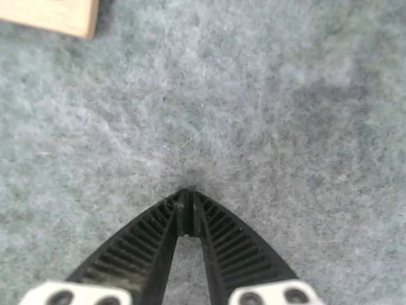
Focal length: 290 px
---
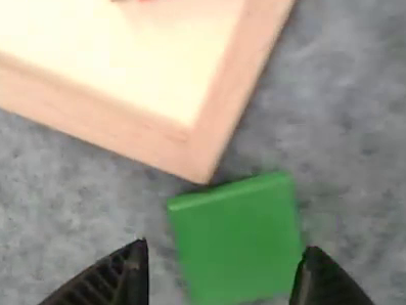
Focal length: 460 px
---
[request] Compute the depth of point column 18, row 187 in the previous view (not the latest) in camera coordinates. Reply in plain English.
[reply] As far as I can tell, point column 18, row 187 in the previous view (not the latest) is 4.4 inches from the camera.
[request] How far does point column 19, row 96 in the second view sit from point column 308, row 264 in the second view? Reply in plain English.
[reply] The straight-line distance between point column 308, row 264 in the second view and point column 19, row 96 in the second view is 3.4 inches.
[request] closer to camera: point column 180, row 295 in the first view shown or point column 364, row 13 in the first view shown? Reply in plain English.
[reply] Looking at point column 180, row 295 in the first view shown and point column 364, row 13 in the first view shown, what sits nearer the lens is point column 364, row 13 in the first view shown.
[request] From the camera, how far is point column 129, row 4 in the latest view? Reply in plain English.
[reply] The photo places point column 129, row 4 in the latest view at a depth of 4.6 inches.
